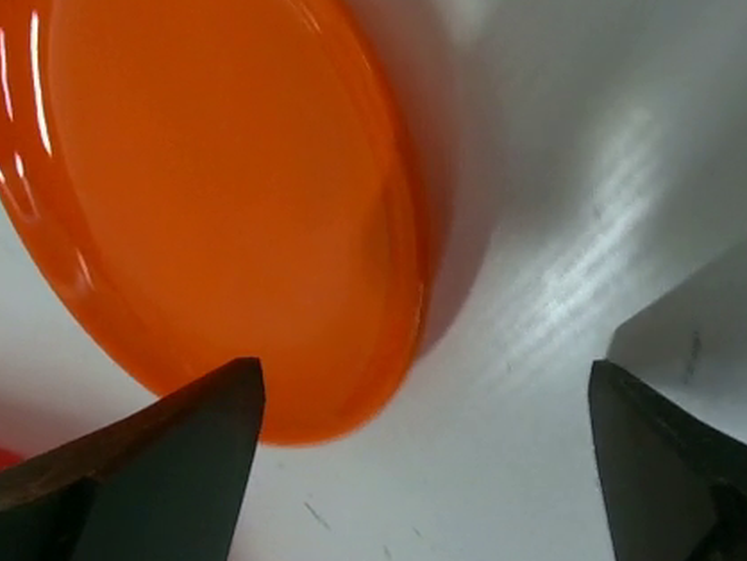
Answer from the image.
1. Moving forward 1.1 in along where it's aimed, does the hand stay short of the orange plate near (184, 165)?
A: No B: Yes
B
2. is it lined up with the orange plate near (184, 165) within 2 in or not
A: Yes B: No
B
